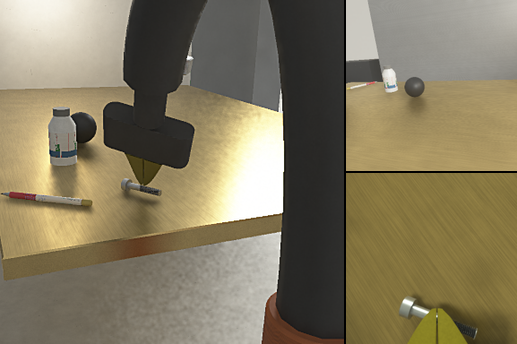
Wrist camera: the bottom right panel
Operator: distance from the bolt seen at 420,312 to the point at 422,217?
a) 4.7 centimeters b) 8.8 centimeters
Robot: b)
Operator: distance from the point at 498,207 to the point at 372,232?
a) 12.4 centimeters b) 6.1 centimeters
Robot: a)
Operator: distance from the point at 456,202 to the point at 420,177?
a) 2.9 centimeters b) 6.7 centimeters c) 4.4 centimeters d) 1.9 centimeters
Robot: c)
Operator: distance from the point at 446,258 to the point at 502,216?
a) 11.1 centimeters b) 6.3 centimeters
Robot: b)
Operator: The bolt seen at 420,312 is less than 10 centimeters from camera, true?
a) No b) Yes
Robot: a)
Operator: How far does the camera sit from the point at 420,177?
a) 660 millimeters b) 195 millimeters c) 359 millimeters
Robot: b)
